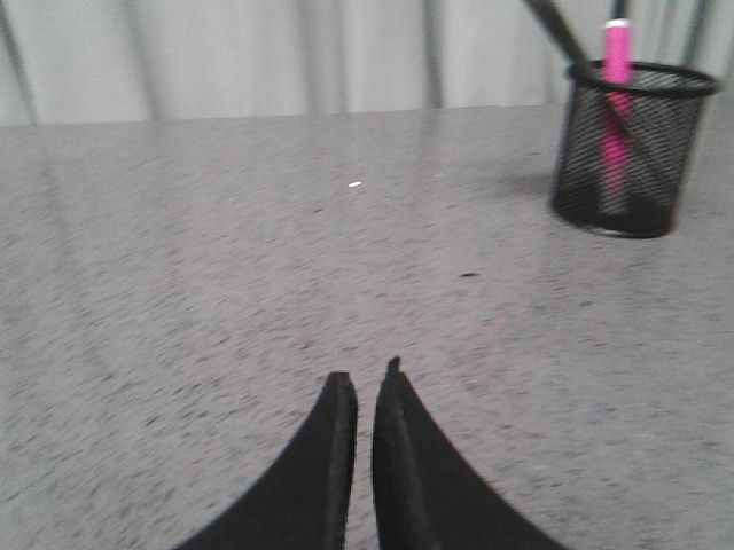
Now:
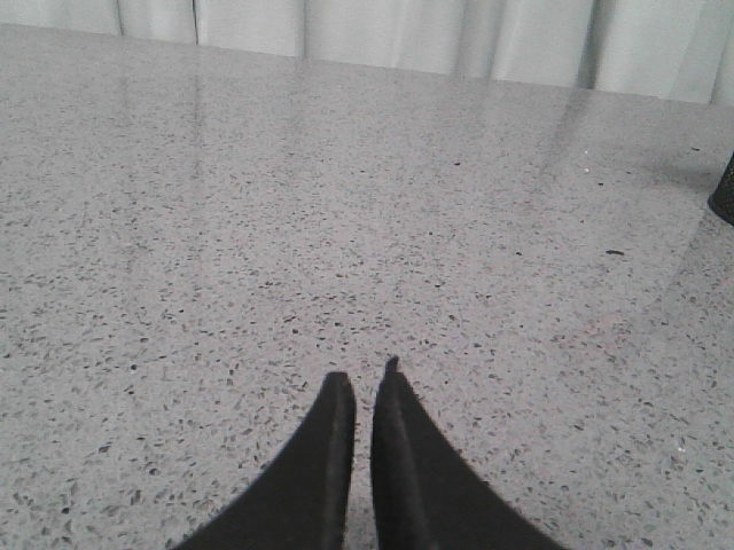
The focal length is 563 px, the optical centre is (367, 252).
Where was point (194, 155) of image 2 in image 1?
[40, 254]
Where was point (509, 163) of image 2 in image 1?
[369, 199]
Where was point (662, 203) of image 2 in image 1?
[508, 214]
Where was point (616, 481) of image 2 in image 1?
hidden
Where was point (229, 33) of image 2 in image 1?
[69, 107]
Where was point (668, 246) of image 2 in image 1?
[516, 259]
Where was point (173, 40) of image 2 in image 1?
[8, 123]
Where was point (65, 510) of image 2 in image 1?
out of view
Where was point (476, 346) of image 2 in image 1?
hidden
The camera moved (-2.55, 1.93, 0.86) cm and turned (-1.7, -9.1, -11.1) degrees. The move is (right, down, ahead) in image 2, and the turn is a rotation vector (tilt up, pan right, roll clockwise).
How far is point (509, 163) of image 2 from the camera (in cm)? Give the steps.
Match in image 1: (369, 199)
Lens distortion: small
Corrected for the turn = (369, 199) rotated by (1.7, 9.1, 11.1) degrees = (471, 191)
Shift in x = 471 − 509 = -38 px
Pixels from centre = 471 − 367 = 104 px
Depth = (focal length × move right − pixels from centre × move ahead) ÷ shift = (563 × (-2.55) − 104 × 0.86) ÷ (-38) = (-1435.65 − 89.44) ÷ (-38) = -1525.09 ÷ (-38) = 40.1 cm
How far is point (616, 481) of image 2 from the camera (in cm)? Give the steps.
Match in image 1: hidden, so can't triangulate
Depth ≈ 17.7 cm
